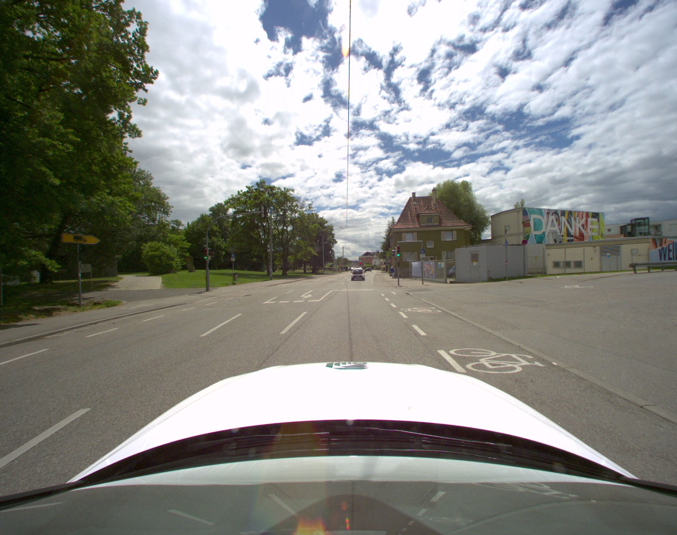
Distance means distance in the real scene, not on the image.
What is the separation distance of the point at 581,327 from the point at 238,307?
11668 millimetres

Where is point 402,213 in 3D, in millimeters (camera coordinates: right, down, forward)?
(9011, -7830, 38297)

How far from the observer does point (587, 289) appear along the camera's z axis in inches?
441

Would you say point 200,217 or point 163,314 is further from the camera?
point 200,217

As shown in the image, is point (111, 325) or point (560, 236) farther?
point (560, 236)

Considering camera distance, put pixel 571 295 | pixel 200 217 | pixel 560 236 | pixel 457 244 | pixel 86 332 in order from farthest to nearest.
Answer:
pixel 200 217 → pixel 560 236 → pixel 457 244 → pixel 571 295 → pixel 86 332

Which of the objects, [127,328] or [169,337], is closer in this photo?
[169,337]

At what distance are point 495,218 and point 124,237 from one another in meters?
53.1

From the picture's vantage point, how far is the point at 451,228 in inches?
1389

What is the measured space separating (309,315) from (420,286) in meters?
12.5

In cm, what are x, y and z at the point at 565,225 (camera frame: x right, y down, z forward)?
(3804, -687, 4333)

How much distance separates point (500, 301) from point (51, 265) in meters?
18.8

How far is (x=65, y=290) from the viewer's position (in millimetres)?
21344

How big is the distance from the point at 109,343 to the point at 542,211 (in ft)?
174

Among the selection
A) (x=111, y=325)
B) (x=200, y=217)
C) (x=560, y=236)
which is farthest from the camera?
(x=200, y=217)

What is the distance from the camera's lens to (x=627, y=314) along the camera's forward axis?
6.54m

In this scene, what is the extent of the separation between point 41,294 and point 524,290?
31602 millimetres

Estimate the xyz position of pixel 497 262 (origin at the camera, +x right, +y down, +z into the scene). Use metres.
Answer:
(11.23, -0.28, 18.44)

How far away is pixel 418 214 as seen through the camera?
3589 centimetres

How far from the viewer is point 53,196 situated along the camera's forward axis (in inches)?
381

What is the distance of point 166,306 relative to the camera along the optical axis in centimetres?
1237

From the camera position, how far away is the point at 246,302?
13496mm

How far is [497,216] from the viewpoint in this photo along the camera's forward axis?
45371 mm
